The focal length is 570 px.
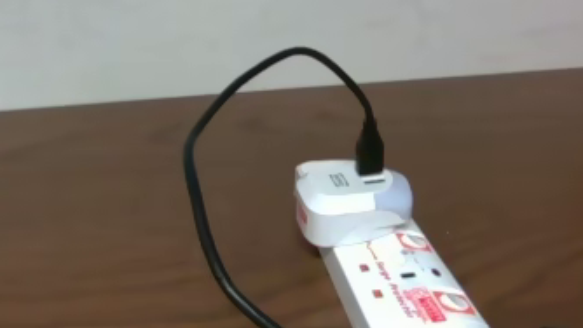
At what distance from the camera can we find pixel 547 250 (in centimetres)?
40.3

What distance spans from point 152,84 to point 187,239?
10.30 inches

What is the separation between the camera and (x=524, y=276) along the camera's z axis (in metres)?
0.380

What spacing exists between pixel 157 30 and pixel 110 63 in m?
0.061

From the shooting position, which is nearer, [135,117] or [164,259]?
[164,259]

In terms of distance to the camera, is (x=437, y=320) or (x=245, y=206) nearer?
(x=437, y=320)

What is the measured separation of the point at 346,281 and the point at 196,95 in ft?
1.139

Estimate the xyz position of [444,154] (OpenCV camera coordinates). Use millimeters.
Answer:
(132, -8, 518)

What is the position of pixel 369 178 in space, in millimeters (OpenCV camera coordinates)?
(47, 10, 363)

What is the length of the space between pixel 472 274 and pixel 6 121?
1.539ft

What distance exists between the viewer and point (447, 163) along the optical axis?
1.660ft

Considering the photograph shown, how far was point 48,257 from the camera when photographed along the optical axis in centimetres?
37.5

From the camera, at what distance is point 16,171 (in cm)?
47.3

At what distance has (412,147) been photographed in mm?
530

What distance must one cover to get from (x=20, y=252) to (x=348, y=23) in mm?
407

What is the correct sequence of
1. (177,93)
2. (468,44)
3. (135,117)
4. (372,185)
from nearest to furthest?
1. (372,185)
2. (135,117)
3. (177,93)
4. (468,44)

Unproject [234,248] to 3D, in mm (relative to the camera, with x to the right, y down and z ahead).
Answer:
(-40, 59, 391)

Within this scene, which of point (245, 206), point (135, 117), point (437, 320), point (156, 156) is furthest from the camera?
point (135, 117)

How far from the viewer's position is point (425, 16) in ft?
2.089

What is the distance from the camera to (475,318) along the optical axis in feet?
1.022

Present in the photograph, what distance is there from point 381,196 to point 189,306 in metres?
0.135

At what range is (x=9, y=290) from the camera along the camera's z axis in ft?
1.135
